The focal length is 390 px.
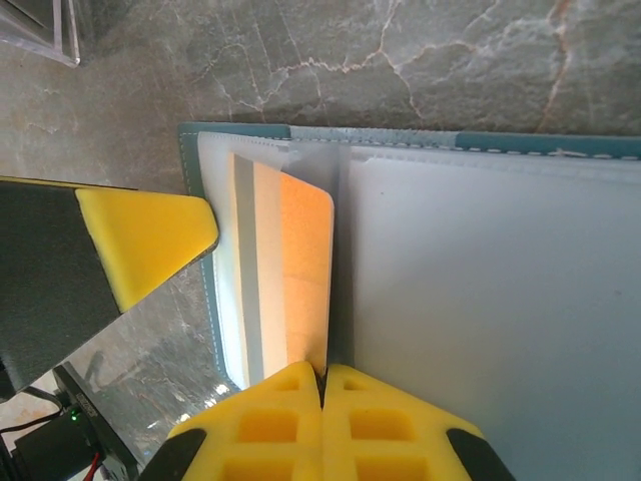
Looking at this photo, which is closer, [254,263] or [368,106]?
[368,106]

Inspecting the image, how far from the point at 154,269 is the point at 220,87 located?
57 millimetres

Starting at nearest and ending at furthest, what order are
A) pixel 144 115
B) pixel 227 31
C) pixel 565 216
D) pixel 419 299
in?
pixel 565 216 < pixel 419 299 < pixel 227 31 < pixel 144 115

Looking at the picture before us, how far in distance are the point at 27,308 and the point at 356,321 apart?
0.08 metres

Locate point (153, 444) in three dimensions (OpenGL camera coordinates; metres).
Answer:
(-0.132, -0.160, -0.299)

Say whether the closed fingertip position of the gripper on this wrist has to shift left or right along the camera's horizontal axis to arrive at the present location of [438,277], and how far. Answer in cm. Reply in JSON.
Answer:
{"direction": "right", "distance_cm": 2.3}

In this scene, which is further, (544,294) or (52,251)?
(52,251)

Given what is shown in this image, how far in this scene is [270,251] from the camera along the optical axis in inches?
4.64

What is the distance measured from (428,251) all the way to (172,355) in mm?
177

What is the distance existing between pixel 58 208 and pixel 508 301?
4.17 inches

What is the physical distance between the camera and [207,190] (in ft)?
0.44

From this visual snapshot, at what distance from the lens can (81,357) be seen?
0.38 meters

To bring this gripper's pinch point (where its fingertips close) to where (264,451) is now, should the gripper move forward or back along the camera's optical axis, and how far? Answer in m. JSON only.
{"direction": "back", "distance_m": 0.036}

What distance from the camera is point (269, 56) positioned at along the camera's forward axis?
9.9 cm

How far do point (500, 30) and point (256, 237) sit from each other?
8.3 cm

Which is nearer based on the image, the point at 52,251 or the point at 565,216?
the point at 565,216

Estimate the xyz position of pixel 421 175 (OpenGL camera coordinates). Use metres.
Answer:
(0.019, 0.012, -0.077)

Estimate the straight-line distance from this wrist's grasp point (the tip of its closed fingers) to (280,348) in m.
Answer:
0.04

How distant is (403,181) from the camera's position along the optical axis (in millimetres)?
80

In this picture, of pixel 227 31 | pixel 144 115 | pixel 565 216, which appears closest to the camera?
pixel 565 216

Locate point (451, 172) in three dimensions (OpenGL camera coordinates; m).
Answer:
(0.023, 0.012, -0.072)

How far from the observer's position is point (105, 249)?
0.10 metres

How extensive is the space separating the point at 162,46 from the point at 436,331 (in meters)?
0.12

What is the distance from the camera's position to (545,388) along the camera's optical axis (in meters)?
0.07

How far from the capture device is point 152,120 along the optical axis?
0.487ft

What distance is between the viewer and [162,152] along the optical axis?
0.15m

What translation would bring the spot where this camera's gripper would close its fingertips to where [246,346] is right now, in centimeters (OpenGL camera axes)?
(-2.9, -0.6, -5.3)
